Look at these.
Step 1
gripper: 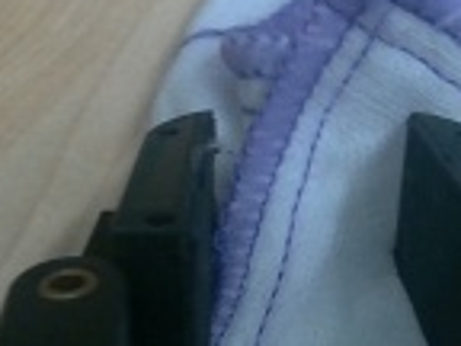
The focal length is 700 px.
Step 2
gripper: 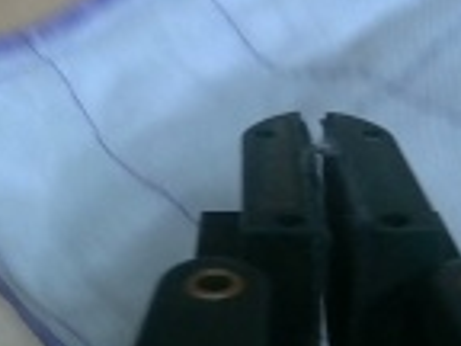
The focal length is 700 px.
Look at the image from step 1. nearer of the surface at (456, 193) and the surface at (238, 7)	the surface at (456, 193)
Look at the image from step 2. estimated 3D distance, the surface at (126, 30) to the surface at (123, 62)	1.0 cm
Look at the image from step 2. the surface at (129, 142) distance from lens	16.9 cm
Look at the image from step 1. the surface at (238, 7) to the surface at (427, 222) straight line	5.6 cm
